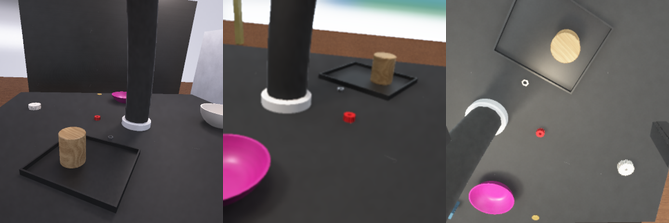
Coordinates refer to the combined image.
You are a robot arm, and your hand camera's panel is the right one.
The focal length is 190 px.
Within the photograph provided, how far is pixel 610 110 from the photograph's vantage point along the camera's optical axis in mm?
443

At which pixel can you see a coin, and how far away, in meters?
(535, 217), 0.643 meters

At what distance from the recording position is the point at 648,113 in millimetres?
438

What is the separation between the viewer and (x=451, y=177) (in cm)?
27.6

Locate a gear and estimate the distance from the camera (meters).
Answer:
[540,132], 0.486 meters

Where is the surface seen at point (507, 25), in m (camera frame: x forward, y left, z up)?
(0.369, 0.094, 0.166)

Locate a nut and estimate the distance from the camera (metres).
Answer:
(523, 83), 0.423 metres

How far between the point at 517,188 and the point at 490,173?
88 millimetres

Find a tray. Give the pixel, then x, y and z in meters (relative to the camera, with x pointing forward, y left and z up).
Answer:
(539, 27), at (0.365, 0.034, 0.162)

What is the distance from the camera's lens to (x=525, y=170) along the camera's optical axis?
552 mm

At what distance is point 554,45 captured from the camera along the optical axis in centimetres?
31.8

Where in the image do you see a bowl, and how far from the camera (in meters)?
(491, 197), 0.606 meters

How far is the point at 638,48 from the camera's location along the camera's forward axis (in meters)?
0.369

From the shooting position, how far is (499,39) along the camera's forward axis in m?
0.378

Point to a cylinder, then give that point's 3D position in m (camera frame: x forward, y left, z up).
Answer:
(565, 46), at (0.317, -0.014, 0.110)

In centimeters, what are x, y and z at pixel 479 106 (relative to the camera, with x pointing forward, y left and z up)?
(44.0, 16.7, 1.3)

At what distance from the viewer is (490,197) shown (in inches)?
23.85
